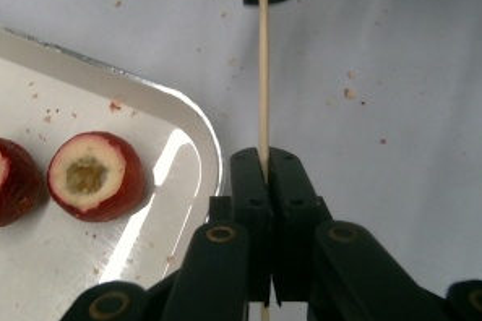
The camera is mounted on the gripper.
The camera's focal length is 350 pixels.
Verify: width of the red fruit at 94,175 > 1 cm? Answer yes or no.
Yes.
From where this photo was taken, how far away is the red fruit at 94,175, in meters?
0.114
